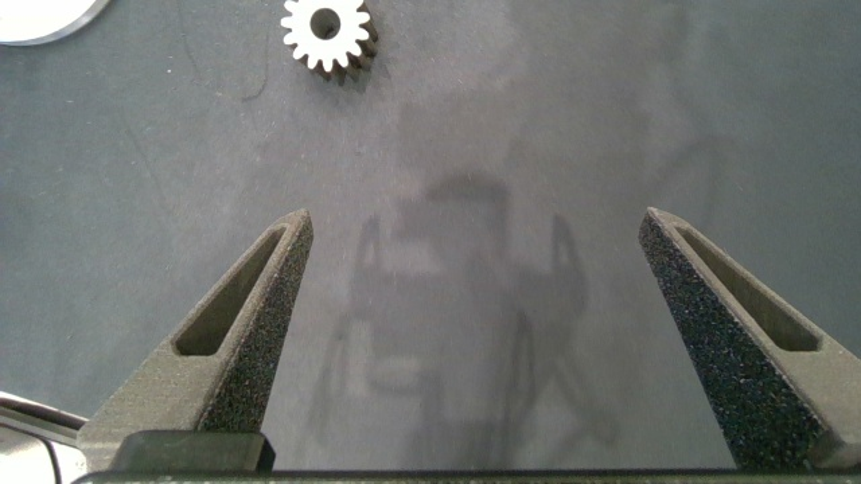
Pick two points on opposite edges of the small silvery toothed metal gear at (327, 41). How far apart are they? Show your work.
Real span ≈ 4.4 cm
Edge pixels: (284, 41), (376, 41)
Span in the image = 376 − 284 = 92 px
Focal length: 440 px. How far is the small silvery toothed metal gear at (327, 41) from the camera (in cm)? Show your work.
Depth = focal length × real span / span in the image = 440 × 4.4 / 92 = 21.0 cm
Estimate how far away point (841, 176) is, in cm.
23.0
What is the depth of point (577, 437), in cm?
25.5
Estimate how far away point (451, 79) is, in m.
0.23
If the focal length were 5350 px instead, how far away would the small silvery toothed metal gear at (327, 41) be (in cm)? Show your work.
Depth = focal length × real span / span in the image = 5350 × 4.4 / 92 = 255.9 cm
